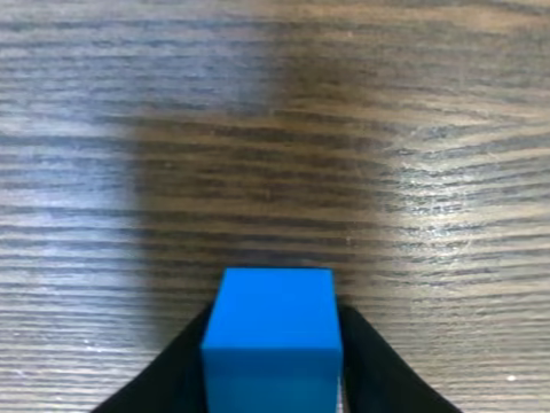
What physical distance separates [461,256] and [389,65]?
0.047 meters

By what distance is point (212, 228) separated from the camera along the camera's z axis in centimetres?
8.8

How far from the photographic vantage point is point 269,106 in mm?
77

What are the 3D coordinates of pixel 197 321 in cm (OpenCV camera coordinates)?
(-1.6, 2.4, 7.8)

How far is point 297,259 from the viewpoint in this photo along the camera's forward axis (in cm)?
9.0

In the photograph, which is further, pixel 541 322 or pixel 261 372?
pixel 541 322

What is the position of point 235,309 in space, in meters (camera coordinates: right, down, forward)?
(-0.008, 0.021, 0.077)

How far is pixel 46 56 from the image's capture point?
0.245ft

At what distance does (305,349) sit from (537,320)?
0.225 feet

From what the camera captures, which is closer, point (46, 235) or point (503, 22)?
point (503, 22)

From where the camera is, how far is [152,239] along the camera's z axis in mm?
89

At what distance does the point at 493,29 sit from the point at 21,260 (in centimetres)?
11.7

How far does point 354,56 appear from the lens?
0.240 ft

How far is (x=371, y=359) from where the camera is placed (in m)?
0.068

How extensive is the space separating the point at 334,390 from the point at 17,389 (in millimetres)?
101

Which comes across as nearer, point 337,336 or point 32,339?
point 337,336

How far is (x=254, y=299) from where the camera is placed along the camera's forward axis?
0.260 feet
